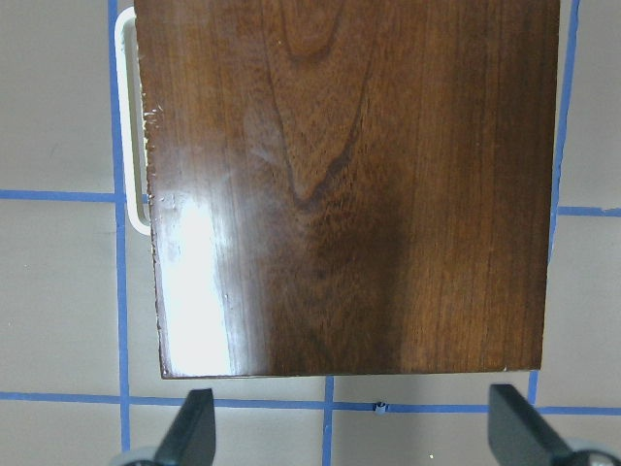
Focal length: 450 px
How much extra depth does the surface at (18,356) have over the surface at (201,175)?
approx. 238 mm
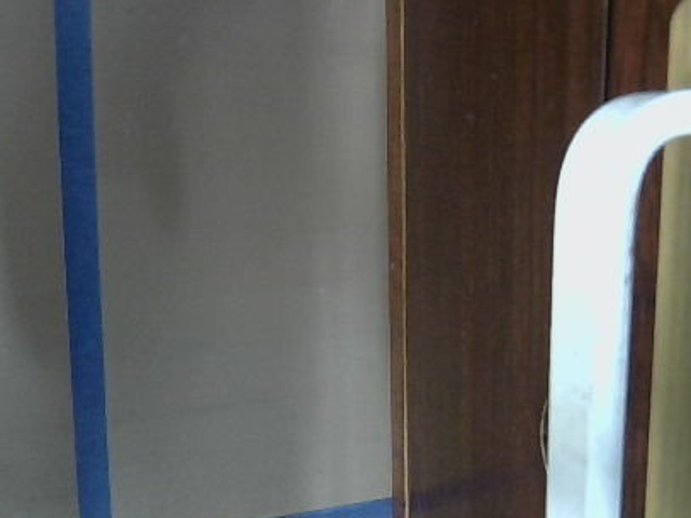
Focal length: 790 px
How much extra depth does the surface at (65,296) have over the surface at (690,126)?
approx. 122 mm
